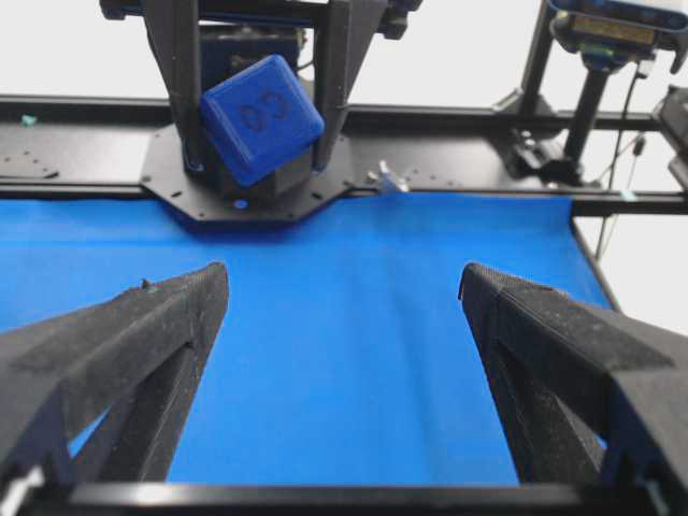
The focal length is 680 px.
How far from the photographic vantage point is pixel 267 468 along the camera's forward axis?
1.451ft

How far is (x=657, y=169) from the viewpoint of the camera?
0.754 meters

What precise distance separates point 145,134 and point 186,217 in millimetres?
179

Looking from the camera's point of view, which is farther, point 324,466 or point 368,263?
point 368,263

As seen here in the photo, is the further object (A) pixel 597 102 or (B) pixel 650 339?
(A) pixel 597 102

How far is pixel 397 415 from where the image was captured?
48.2 centimetres

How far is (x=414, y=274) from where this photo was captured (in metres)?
0.594

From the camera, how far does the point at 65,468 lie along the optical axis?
3.62 inches

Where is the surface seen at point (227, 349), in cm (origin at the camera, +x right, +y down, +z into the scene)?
(-8.0, 7.3, 51.6)

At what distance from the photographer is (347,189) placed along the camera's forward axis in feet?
2.120

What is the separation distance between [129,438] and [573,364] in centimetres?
8.2

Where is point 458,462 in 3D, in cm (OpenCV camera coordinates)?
(8.4, 13.9, 45.4)

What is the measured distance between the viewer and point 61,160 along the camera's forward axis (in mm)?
691

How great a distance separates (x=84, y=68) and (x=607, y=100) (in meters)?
0.671

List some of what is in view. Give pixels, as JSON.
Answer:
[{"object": "block", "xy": [260, 119]}]

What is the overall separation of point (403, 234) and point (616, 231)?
0.696ft

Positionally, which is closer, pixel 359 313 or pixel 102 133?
pixel 359 313

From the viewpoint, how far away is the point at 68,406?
0.092 m
